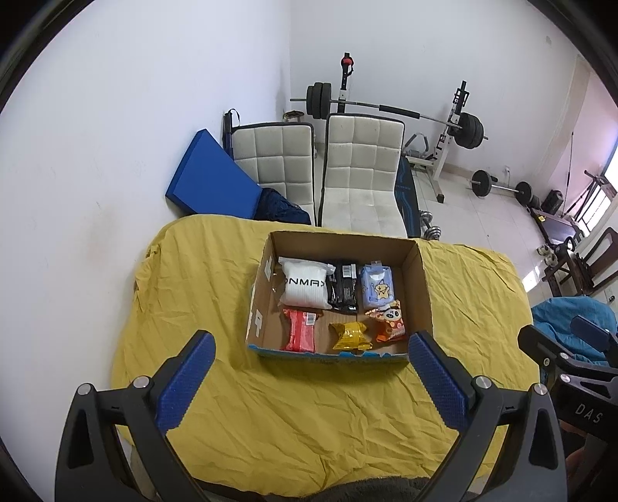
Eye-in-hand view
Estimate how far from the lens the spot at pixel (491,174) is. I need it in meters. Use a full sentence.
The camera sees the spot at pixel (491,174) at a depth of 2.046 metres.
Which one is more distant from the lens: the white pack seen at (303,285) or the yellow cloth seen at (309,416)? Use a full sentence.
Seen from the camera, of the white pack seen at (303,285) and the yellow cloth seen at (309,416) the further one is the white pack.
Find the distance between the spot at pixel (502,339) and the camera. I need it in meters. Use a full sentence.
The range from the camera to the spot at pixel (502,339) is 0.458 metres.
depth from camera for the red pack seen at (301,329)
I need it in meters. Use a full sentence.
The estimated depth of the red pack seen at (301,329) from the camera is 0.464 metres.
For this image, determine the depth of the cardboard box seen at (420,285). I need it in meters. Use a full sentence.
The distance between the lens and the cardboard box seen at (420,285) is 0.460 metres.
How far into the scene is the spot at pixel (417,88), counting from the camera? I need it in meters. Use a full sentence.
Along the camera's viewing axis, the spot at pixel (417,88) is 1.528 metres out.
